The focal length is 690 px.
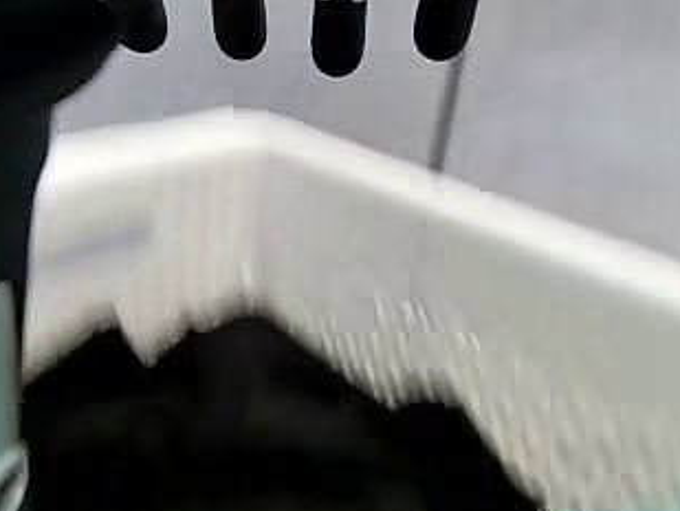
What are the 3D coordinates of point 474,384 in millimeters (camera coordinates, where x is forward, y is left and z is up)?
(313, -58, -55)

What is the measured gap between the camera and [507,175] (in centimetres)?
49.3

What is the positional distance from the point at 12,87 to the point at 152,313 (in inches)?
10.66

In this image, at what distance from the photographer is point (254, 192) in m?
0.331

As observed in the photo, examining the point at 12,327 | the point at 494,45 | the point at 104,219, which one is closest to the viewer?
the point at 12,327

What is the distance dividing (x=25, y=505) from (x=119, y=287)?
0.724 feet

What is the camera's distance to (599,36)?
0.439 meters

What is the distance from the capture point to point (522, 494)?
0.243m

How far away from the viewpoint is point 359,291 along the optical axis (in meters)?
0.333

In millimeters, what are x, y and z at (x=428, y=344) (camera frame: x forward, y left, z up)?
(321, -39, -39)

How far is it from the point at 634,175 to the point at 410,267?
0.213 meters

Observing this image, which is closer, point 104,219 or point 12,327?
point 12,327

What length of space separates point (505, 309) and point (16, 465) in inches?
9.47

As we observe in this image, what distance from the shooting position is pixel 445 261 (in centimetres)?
30.5

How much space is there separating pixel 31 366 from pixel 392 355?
15.7 cm

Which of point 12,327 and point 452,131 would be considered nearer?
point 12,327

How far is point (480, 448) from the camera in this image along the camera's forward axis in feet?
0.856

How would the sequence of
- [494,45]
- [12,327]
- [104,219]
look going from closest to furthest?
[12,327], [104,219], [494,45]

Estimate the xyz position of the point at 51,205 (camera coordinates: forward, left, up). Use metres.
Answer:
(0.259, 0.110, 0.019)

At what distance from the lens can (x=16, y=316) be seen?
7.4cm

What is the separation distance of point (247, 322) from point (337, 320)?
2.07 inches

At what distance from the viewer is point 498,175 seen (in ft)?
1.635
